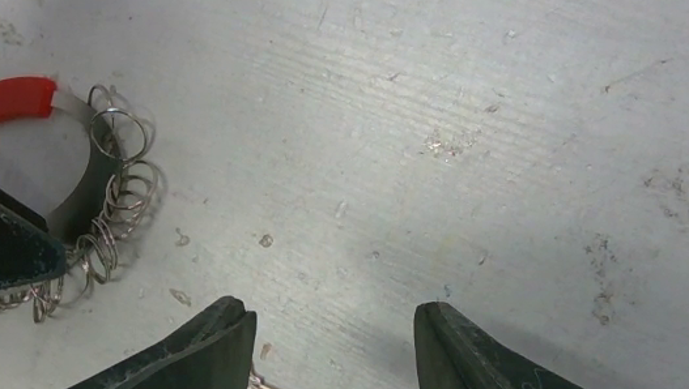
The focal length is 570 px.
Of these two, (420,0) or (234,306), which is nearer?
(234,306)

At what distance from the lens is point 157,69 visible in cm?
23.6

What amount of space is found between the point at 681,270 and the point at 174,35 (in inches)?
8.05

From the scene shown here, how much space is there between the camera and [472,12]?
20.0cm

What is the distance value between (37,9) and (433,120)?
7.23 inches

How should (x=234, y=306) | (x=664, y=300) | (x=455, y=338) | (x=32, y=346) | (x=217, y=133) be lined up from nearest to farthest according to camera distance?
(x=455, y=338) < (x=234, y=306) < (x=664, y=300) < (x=217, y=133) < (x=32, y=346)

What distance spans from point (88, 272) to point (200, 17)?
11.7 centimetres

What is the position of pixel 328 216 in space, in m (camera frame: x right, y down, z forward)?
(-0.006, 0.008, 0.212)

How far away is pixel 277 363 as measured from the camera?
0.710 ft

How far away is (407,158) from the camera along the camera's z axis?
205 mm

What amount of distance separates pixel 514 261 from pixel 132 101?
0.542 feet

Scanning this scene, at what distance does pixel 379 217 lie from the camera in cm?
20.7

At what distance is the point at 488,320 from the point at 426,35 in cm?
10.2

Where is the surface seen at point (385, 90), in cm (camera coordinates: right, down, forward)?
(1.5, -3.7, 20.8)

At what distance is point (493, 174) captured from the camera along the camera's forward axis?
196 millimetres

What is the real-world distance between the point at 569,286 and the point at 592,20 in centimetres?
8.7

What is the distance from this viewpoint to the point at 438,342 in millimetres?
113

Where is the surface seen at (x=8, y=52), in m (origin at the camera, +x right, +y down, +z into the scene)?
(-0.152, -0.064, 0.259)

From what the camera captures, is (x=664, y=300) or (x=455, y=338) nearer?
(x=455, y=338)

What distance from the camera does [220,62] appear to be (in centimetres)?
22.8

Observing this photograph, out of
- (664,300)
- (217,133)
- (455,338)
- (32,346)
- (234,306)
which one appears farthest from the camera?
(32,346)

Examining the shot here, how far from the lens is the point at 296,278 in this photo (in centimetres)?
21.5

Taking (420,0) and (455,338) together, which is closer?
(455,338)
